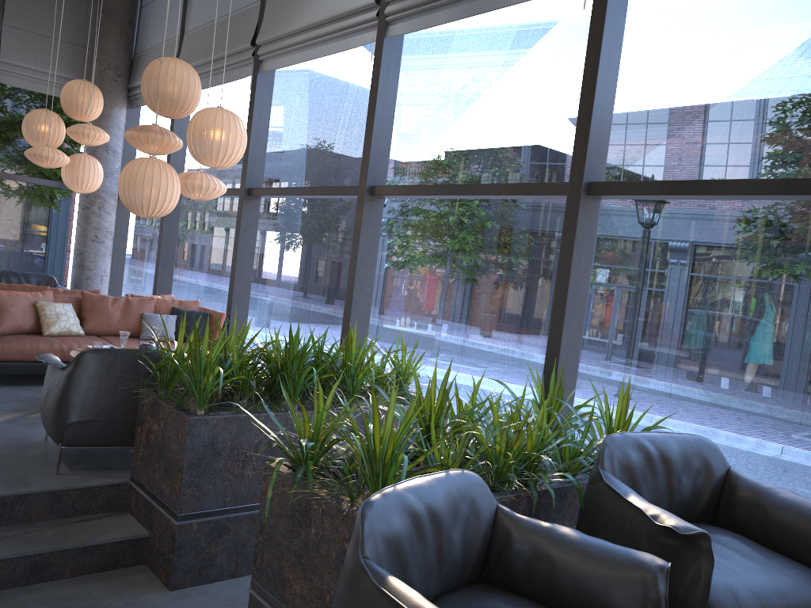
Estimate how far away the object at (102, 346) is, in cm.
590.7
